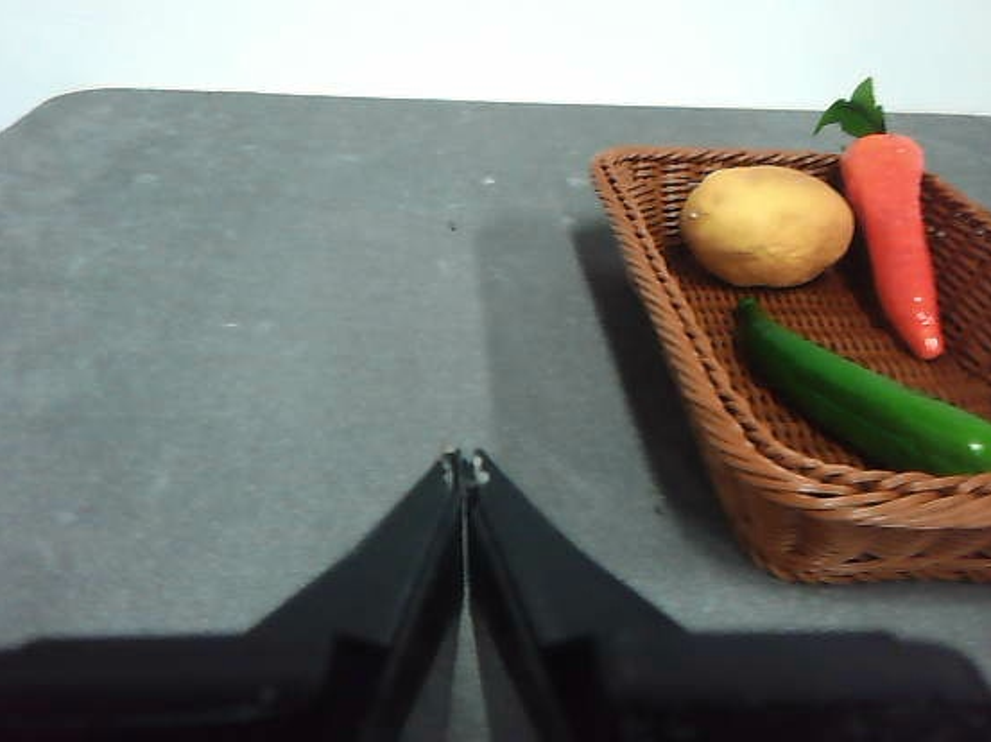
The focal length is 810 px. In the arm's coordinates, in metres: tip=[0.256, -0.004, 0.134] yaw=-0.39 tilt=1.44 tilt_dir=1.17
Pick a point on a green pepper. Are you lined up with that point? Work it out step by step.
Green pepper: at (864, 402)
Going straight down, the gripper lands: below the picture
Error right in the picture ≈ 0.155 m
Error up in the picture ≈ 0.149 m
Picture right, in the arm's axes = (cos(yaw), sin(yaw)) = (cos(-0.39), sin(-0.39)) = (0.925, -0.380)
Picture up, in the arm's axes = (-sin(yaw), cos(yaw)) = (0.380, 0.925)
Move = error right × picture right + error up × picture up = 0.155 × (0.925, -0.380) + 0.149 × (0.380, 0.925) = (0.200, 0.079) m
New position = tip + move = (0.256, -0.004) + (0.200, 0.079) = (0.456, 0.075) m
Distance to move = √(0.200² + 0.079²) = 0.215 m
Lined up (within 0.02 m)? 0.215 ≥ 0.02, so no
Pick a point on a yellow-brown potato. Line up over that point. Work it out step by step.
Yellow-brown potato: at (769, 224)
Going straight down, the gripper lands: below the picture
Error right in the picture ≈ 0.148 m
Error up in the picture ≈ 0.255 m
Picture right, in the arm's axes = (cos(yaw), sin(yaw)) = (cos(-0.39), sin(-0.39)) = (0.925, -0.380)
Picture up, in the arm's axes = (-sin(yaw), cos(yaw)) = (0.380, 0.925)
Move = error right × picture right + error up × picture up = 0.148 × (0.925, -0.380) + 0.255 × (0.380, 0.925) = (0.234, 0.180) m
New position = tip + move = (0.256, -0.004) + (0.234, 0.180) = (0.490, 0.176) m
Distance to move = √(0.234² + 0.180²) = 0.295 m
Lined up already (within 0.02 m)? 0.295 ≥ 0.02, so no
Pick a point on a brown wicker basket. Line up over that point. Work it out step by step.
Brown wicker basket: at (721, 422)
Going straight down, the gripper lands: below the picture
Error right in the picture ≈ 0.085 m
Error up in the picture ≈ 0.106 m
Picture right, in the arm's axes = (cos(yaw), sin(yaw)) = (cos(-0.39), sin(-0.39)) = (0.925, -0.380)
Picture up, in the arm's axes = (-sin(yaw), cos(yaw)) = (0.380, 0.925)
Move = error right × picture right + error up × picture up = 0.085 × (0.925, -0.380) + 0.106 × (0.380, 0.925) = (0.119, 0.066) m
New position = tip + move = (0.256, -0.004) + (0.119, 0.066) = (0.375, 0.062) m
Distance to move = √(0.119² + 0.066²) = 0.136 m
Lined up already (within 0.02 m)? 0.136 ≥ 0.02, so no
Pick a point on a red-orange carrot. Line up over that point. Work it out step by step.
Red-orange carrot: at (895, 233)
Going straight down, the gripper lands: below the picture
Error right in the picture ≈ 0.216 m
Error up in the picture ≈ 0.268 m
Picture right, in the arm's axes = (cos(yaw), sin(yaw)) = (cos(-0.39), sin(-0.39)) = (0.925, -0.380)
Picture up, in the arm's axes = (-sin(yaw), cos(yaw)) = (0.380, 0.925)
Move = error right × picture right + error up × picture up = 0.216 × (0.925, -0.380) + 0.268 × (0.380, 0.925) = (0.302, 0.166) m
New position = tip + move = (0.256, -0.004) + (0.302, 0.166) = (0.558, 0.162) m
Distance to move = √(0.302² + 0.166²) = 0.345 m
Lined up already (within 0.02 m)? 0.345 ≥ 0.02, so no
